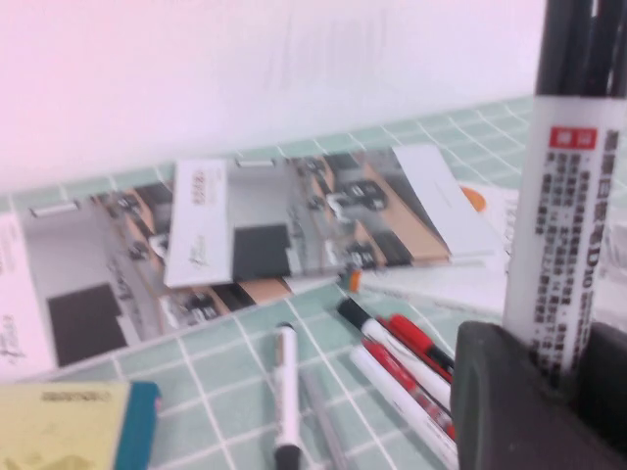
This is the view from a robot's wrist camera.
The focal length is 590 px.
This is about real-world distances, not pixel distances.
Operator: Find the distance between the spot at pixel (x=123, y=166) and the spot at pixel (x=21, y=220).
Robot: 11.4 centimeters
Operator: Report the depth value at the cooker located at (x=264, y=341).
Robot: Not visible
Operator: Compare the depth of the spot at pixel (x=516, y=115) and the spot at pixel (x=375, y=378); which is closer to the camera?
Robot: The spot at pixel (x=375, y=378)
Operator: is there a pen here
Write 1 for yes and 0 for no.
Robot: 1
